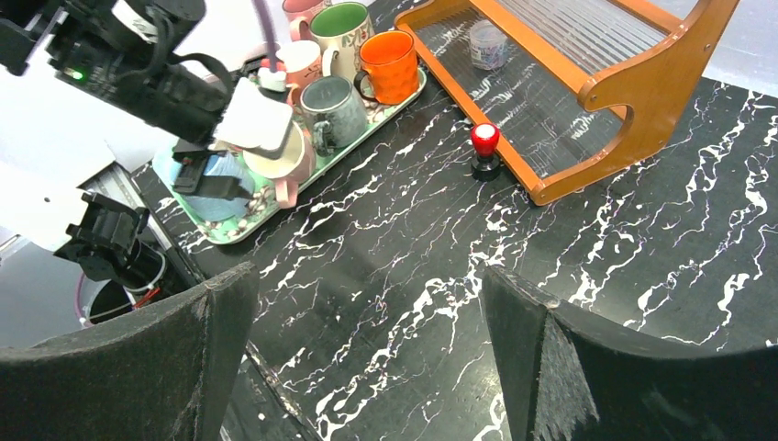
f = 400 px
Which one is deeper in the image, the red-knobbed black peg seen at (484, 133) or the mug seen at (341, 25)? Tell me briefly.
Answer: Probably the mug.
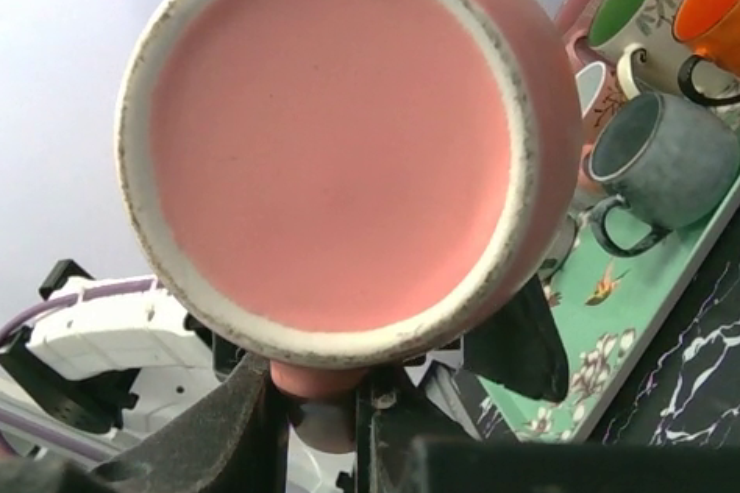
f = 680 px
Which one is deeper in the image, the mug seen at (664, 156) or the green tray seen at (609, 315)? Tell me briefly.
Answer: Probably the green tray.
